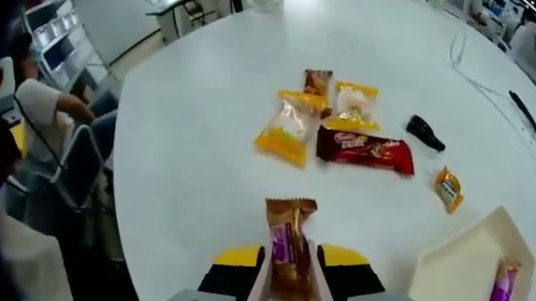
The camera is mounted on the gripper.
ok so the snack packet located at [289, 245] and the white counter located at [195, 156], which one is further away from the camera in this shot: the white counter
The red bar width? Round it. roughly 3 centimeters
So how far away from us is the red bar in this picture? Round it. roughly 17 centimeters
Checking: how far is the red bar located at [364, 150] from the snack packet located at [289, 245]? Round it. roughly 10 centimeters
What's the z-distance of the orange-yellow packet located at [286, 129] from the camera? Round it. roughly 18 centimeters
